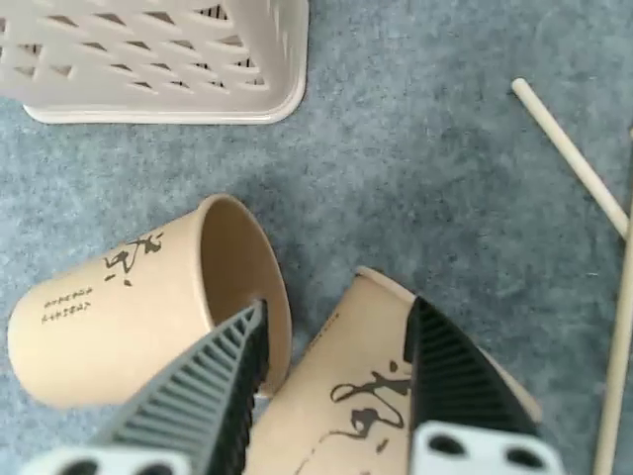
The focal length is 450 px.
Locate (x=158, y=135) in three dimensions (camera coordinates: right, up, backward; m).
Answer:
(-0.077, 0.051, -0.221)

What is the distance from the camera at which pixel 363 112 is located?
20.7cm

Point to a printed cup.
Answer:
(366, 396)

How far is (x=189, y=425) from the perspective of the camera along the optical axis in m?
0.08

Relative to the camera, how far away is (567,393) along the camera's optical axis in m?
0.18

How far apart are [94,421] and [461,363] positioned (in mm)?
189

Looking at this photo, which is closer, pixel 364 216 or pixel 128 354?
pixel 128 354

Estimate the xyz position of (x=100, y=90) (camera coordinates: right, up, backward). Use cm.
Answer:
(-9.5, 6.6, -19.9)

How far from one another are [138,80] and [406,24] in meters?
0.12

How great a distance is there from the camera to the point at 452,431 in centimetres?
7.7

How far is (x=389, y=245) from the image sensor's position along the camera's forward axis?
20.0 centimetres

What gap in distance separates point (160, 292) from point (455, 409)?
89mm

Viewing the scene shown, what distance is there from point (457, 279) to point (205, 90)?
0.14 metres

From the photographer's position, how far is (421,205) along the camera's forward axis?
199 mm

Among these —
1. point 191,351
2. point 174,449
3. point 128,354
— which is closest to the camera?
point 174,449

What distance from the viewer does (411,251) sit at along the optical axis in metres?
0.20

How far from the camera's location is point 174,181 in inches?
8.57
